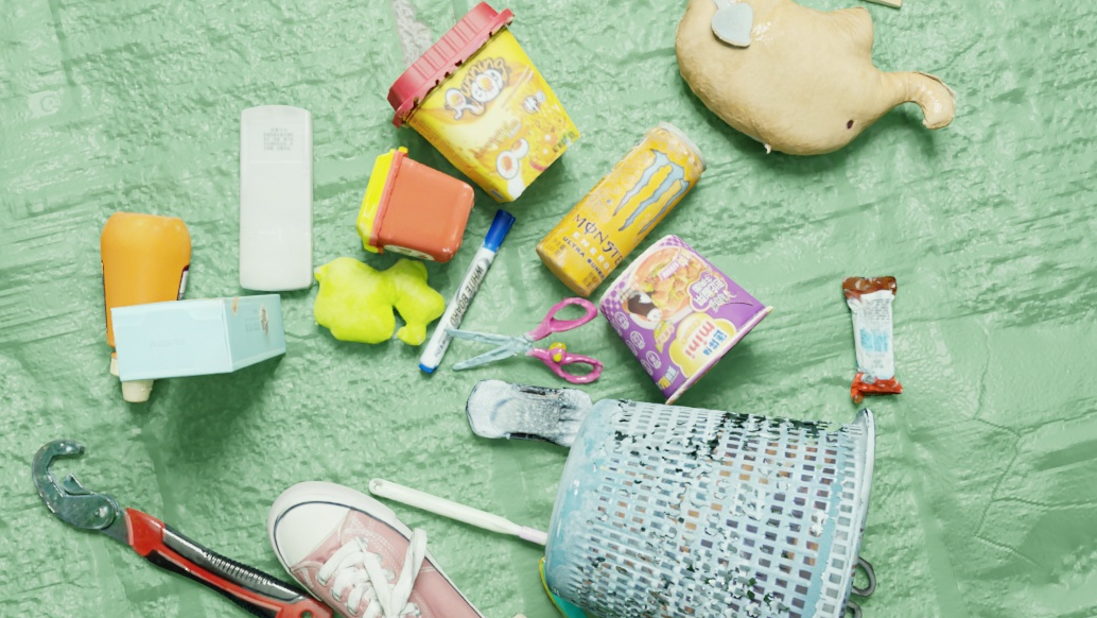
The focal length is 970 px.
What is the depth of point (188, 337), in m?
0.684
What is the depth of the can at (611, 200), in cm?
78.1
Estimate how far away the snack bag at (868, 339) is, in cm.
80.0
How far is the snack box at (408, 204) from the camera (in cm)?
76.2
